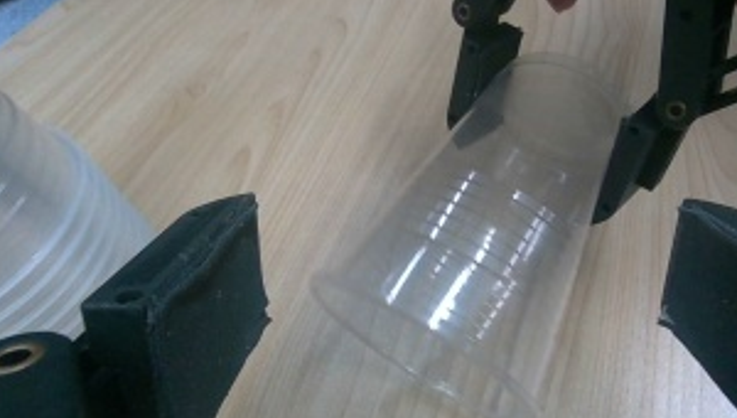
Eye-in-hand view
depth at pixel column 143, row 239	16.8 centimetres.
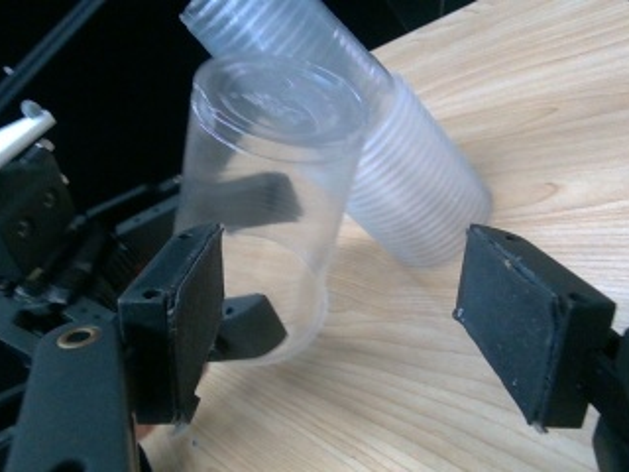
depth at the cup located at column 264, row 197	11.9 centimetres.
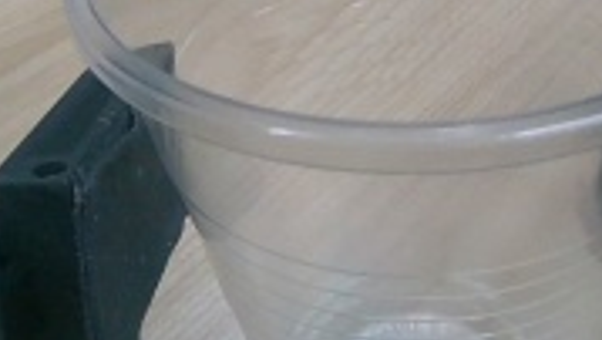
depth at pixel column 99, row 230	7.6 centimetres.
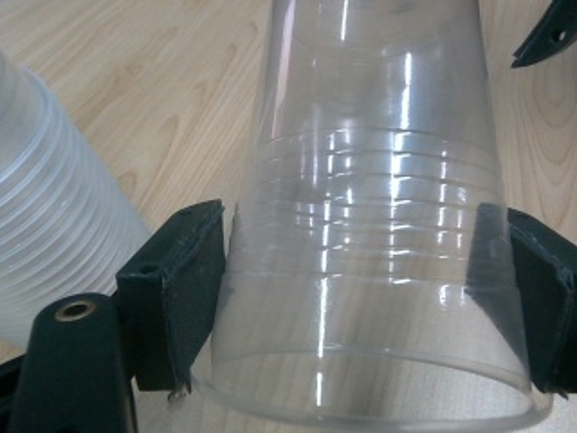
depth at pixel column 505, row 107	23.1 centimetres.
